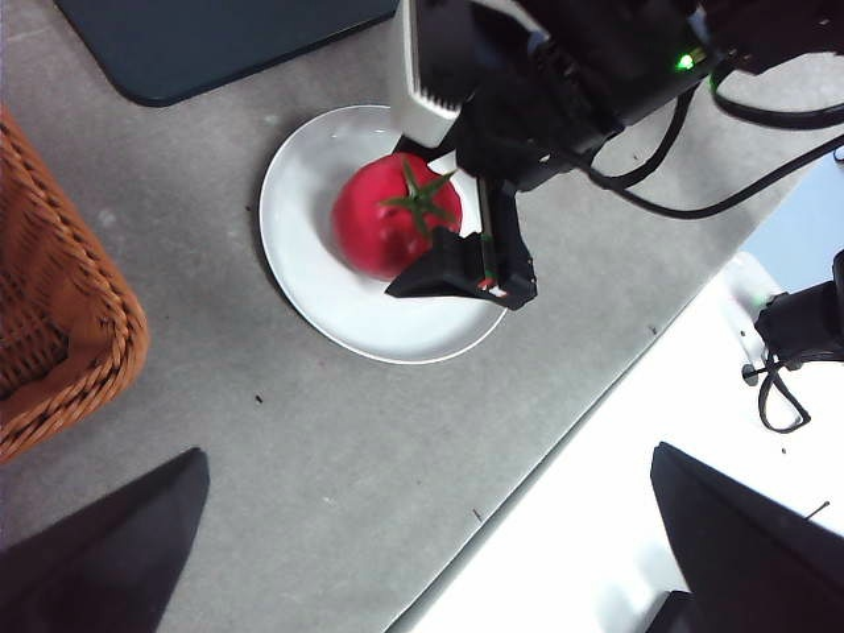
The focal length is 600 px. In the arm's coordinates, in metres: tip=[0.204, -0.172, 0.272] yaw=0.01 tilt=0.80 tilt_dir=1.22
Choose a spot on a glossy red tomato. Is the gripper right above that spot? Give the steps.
Glossy red tomato: pixel (389, 218)
Going straight down, the gripper lands at: (280, 523)
Gap right in the picture ≈ 0.040 m
Gap up in the picture ≈ 0.172 m
Picture right, in the arm's axes = (cos(yaw), sin(yaw)) = (cos(0.01), sin(0.01)) = (1.000, 0.010)
Picture up, in the arm's axes = (-sin(yaw), cos(yaw)) = (-0.010, 1.000)
Move = gap right × picture right + gap up × picture up = 0.040 × (1.000, 0.010) + 0.172 × (-0.010, 1.000) = (0.038, 0.172) m
Goal = tip + move = (0.204, -0.172) + (0.038, 0.172) = (0.242, 0.000) m
Length of the move = √(0.038² + 0.172²) = 0.176 m
Lined up (within 0.02 m)? 0.176 ≥ 0.02, so no
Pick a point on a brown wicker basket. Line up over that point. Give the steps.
Brown wicker basket: pixel (54, 303)
Going straight down, the gripper lands at: (280, 523)
Gap right in the picture ≈ -0.128 m
Gap up in the picture ≈ 0.104 m
Picture right, in the arm's axes = (cos(yaw), sin(yaw)) = (cos(0.01), sin(0.01)) = (1.000, 0.010)
Picture up, in the arm's axes = (-sin(yaw), cos(yaw)) = (-0.010, 1.000)
Move = gap right × picture right + gap up × picture up = -0.128 × (1.000, 0.010) + 0.104 × (-0.010, 1.000) = (-0.129, 0.103) m
Goal = tip + move = (0.204, -0.172) + (-0.129, 0.103) = (0.075, -0.069) m
Length of the move = √((-0.129)² + 0.103²) = 0.165 m
Already lined up (within 0.02 m)? 0.165 ≥ 0.02, so no
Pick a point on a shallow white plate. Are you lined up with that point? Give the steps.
Shallow white plate: pixel (318, 290)
Going straight down, the gripper lands at: (280, 523)
Gap right in the picture ≈ 0.009 m
Gap up in the picture ≈ 0.142 m
Picture right, in the arm's axes = (cos(yaw), sin(yaw)) = (cos(0.01), sin(0.01)) = (1.000, 0.010)
Picture up, in the arm's axes = (-sin(yaw), cos(yaw)) = (-0.010, 1.000)
Move = gap right × picture right + gap up × picture up = 0.009 × (1.000, 0.010) + 0.142 × (-0.010, 1.000) = (0.008, 0.142) m
Goal = tip + move = (0.204, -0.172) + (0.008, 0.142) = (0.212, -0.030) m
Length of the move = √(0.008² + 0.142²) = 0.142 m
Lined up (within 0.02 m)? 0.142 ≥ 0.02, so no
